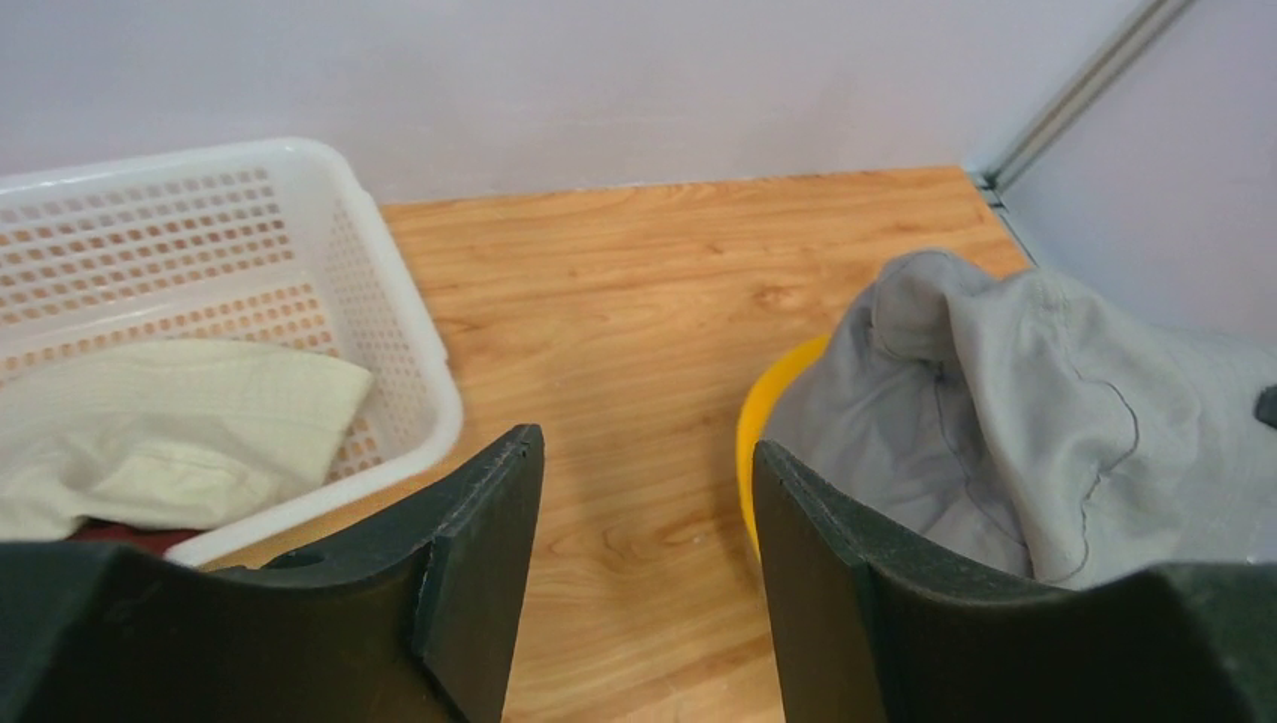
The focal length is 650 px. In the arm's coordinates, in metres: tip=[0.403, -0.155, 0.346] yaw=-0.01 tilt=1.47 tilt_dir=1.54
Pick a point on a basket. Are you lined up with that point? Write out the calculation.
Basket: at (223, 241)
Spot straight below the gripper: (530, 675)
Gap right in the picture ≈ -0.256 m
Gap up in the picture ≈ 0.258 m
Picture right, in the arm's axes = (cos(yaw), sin(yaw)) = (cos(-0.01), sin(-0.01)) = (1.000, -0.010)
Picture up, in the arm's axes = (-sin(yaw), cos(yaw)) = (0.010, 1.000)
Move = gap right * picture right + gap up * picture up = -0.256 * (1.000, -0.010) + 0.258 * (0.010, 1.000) = (-0.253, 0.261) m
Target = tip + move = (0.403, -0.155) + (-0.253, 0.261) = (0.150, 0.106) m
Length of the move = sqrt((-0.253)^2 + 0.261^2) = 0.363 m
Lined up (within 0.02 m)? 0.363 >= 0.02, so no
